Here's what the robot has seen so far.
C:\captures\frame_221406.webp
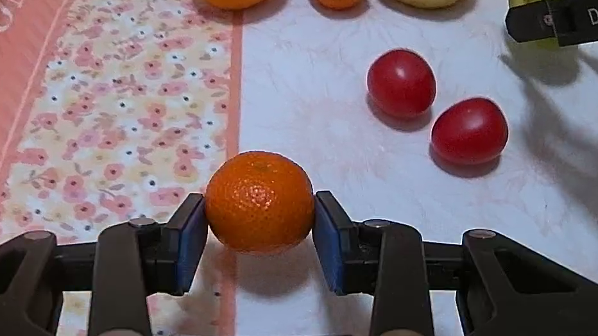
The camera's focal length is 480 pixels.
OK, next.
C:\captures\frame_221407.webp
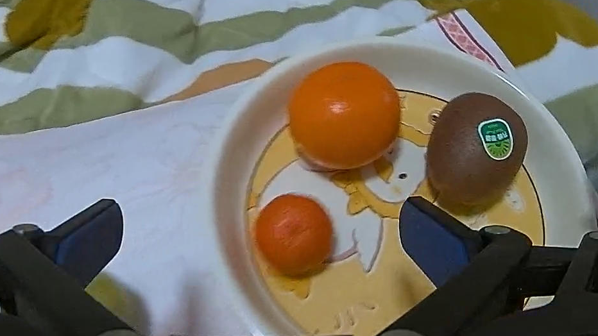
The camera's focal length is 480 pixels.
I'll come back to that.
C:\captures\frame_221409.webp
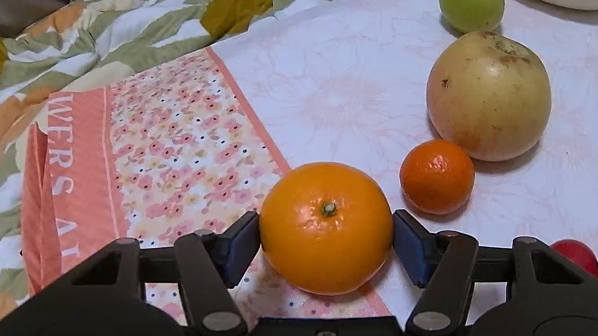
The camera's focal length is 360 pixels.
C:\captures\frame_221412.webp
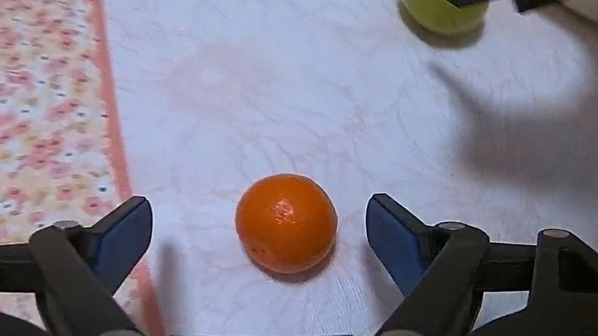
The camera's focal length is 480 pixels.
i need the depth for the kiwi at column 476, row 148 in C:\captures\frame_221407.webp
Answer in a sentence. The kiwi at column 476, row 148 in C:\captures\frame_221407.webp has a depth from the camera of 21.4 cm.
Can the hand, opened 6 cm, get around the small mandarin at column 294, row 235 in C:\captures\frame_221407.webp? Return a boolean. true
